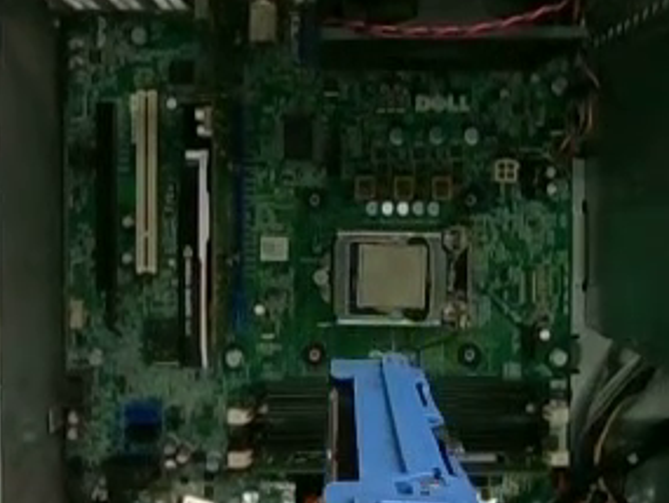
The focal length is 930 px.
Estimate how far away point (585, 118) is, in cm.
44.6
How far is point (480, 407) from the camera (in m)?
0.443
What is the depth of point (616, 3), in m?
0.395
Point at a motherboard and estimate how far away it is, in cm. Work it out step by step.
Location: (289, 208)
Edge pixels: (68, 261), (573, 256)
Apparent size = √((573 - 68)² + (261 - 256)²) = 505 px
True size ≈ 24.2 cm
Distance from the camera = focal length · true size / apparent size = 930 · 24.2 / 505 = 44.6 cm
